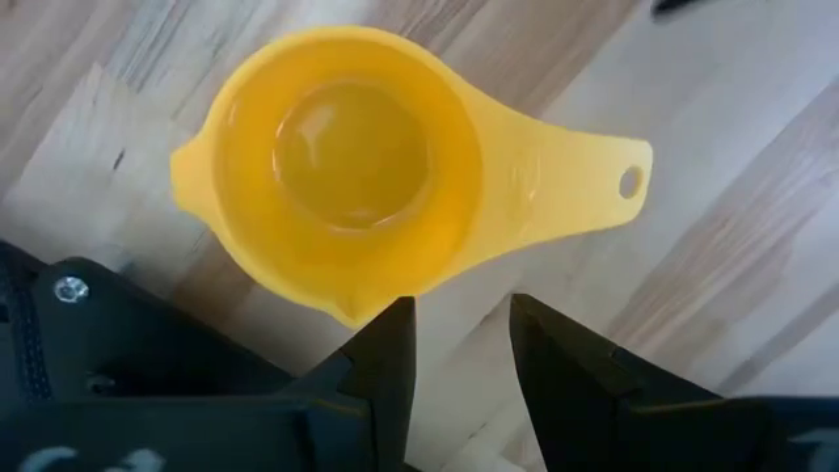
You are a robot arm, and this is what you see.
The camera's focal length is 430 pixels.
To aim at the yellow plastic cup at column 365, row 177, where should the TCP go, across and up or down?
[1] left: 0.032 m, up: 0.023 m
[2] right: 0.032 m, down: 0.023 m
[3] right: 0.032 m, up: 0.023 m
[4] left: 0.032 m, down: 0.023 m
1
How far forward, along the gripper's axis, is the yellow plastic cup at column 365, row 177 from the tips of the jaws?
[1] 0.124 m
[2] 0.061 m
2
